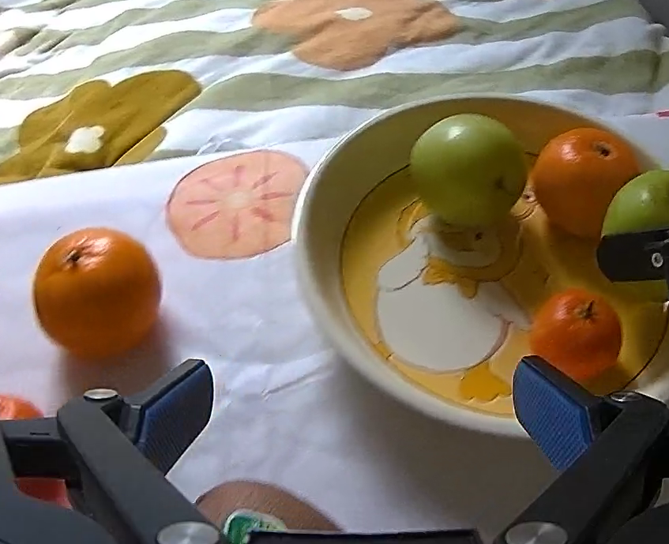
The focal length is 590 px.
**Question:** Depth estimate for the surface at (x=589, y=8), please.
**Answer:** Roughly 74.8 centimetres from the viewpoint.

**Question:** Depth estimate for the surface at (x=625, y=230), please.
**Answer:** Roughly 20.9 centimetres from the viewpoint.

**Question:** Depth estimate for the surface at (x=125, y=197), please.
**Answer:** Roughly 32.3 centimetres from the viewpoint.

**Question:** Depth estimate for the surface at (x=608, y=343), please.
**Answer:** Roughly 21.4 centimetres from the viewpoint.

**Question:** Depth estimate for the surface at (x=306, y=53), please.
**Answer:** Roughly 72.4 centimetres from the viewpoint.

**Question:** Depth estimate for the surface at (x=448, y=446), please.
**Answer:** Roughly 22.4 centimetres from the viewpoint.

